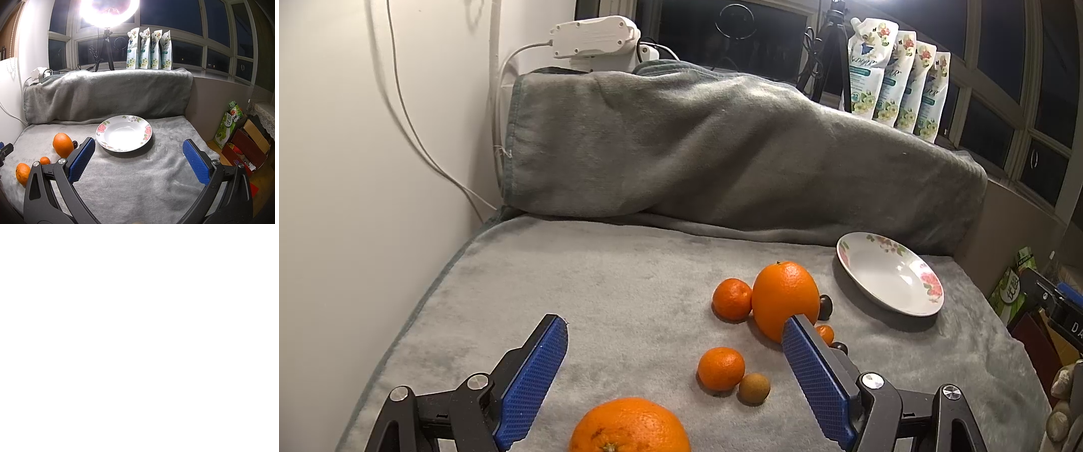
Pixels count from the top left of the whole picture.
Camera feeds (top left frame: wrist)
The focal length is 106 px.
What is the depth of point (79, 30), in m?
0.762
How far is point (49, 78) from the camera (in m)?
0.309
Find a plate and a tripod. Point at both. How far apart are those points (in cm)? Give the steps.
Plate: at (123, 132), depth ≈ 35.2 cm
Tripod: at (107, 50), depth ≈ 39.2 cm
Offset across the image ≈ 34.2 cm
Depth offset = 39.2 − 35.2 = 4.0 cm
Total distance = √(offset across the image² + depth offset²) = √(34.2² + 4.0²) = 34.4 cm
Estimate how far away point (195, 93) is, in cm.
42.6
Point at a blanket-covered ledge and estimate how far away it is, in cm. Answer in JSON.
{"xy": [107, 93], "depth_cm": 36.6}
